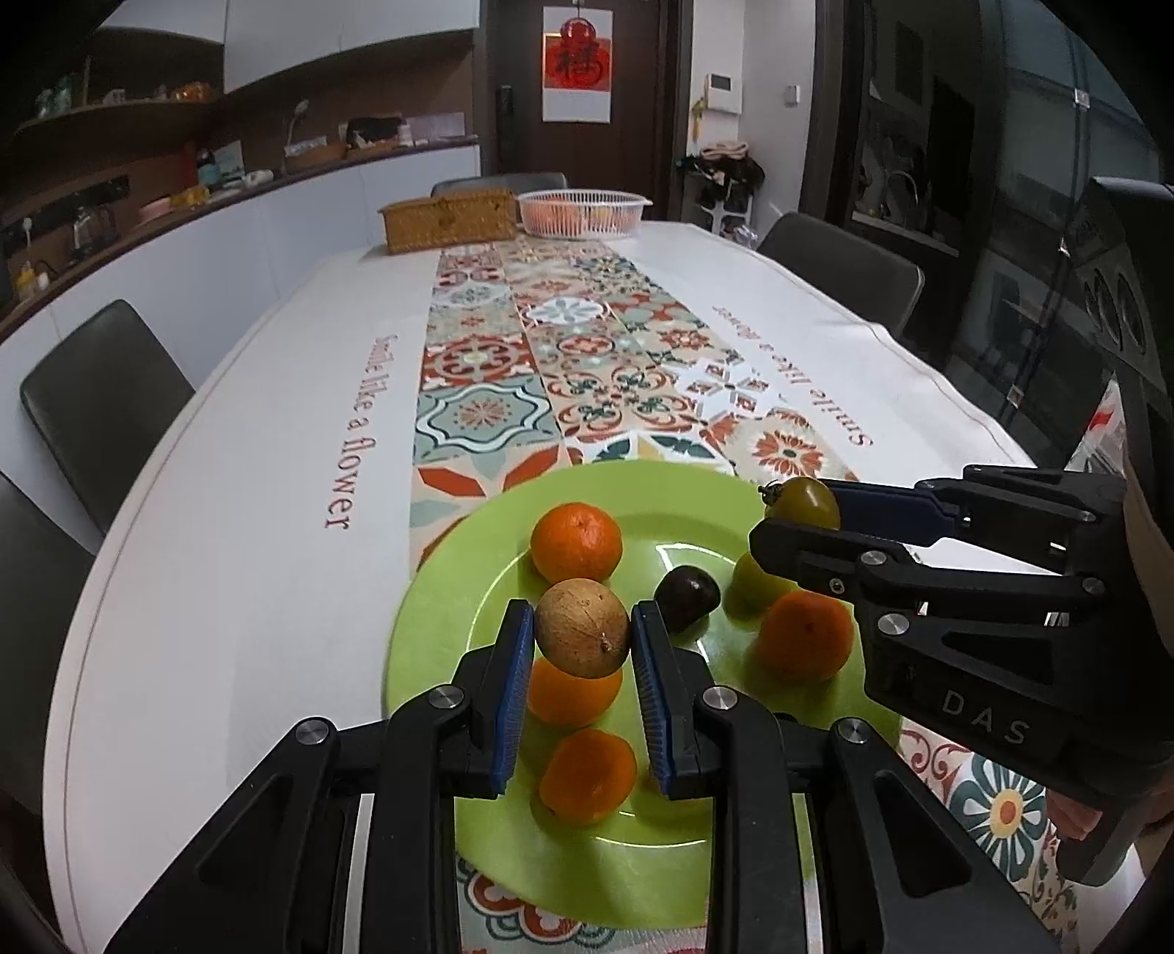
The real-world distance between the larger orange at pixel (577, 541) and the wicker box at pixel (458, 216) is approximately 777 millimetres.
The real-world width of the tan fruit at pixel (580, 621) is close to 23 millimetres.
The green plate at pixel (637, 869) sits 111 millimetres from the camera.
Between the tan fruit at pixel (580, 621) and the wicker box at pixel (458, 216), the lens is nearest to the tan fruit.
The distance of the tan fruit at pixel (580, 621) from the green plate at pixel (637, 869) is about 95 millimetres.
